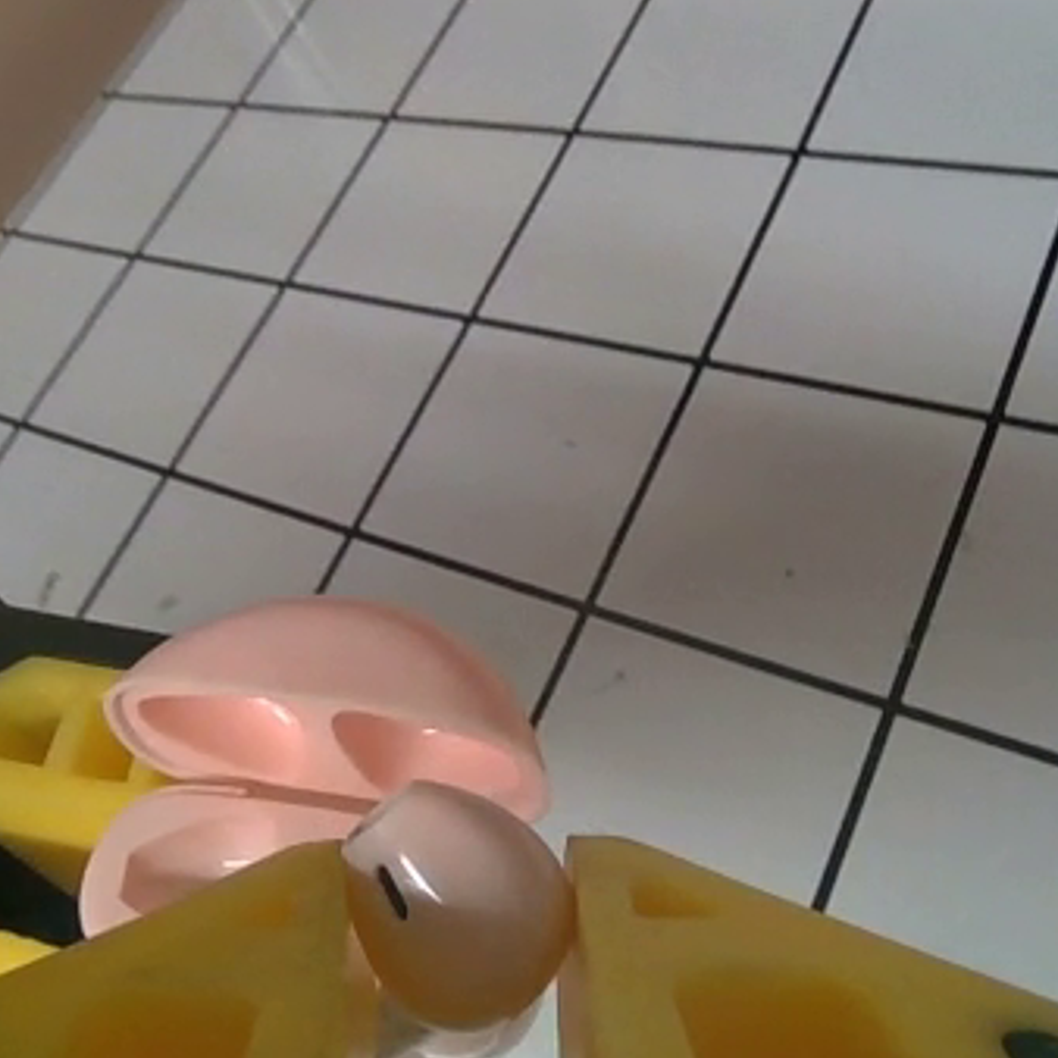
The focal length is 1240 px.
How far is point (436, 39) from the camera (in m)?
0.601
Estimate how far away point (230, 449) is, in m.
0.510
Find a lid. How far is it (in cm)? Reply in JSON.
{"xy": [333, 696], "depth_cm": 12.0}
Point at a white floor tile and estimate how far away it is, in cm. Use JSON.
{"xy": [799, 505], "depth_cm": 39.5}
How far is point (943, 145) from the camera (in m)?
0.448
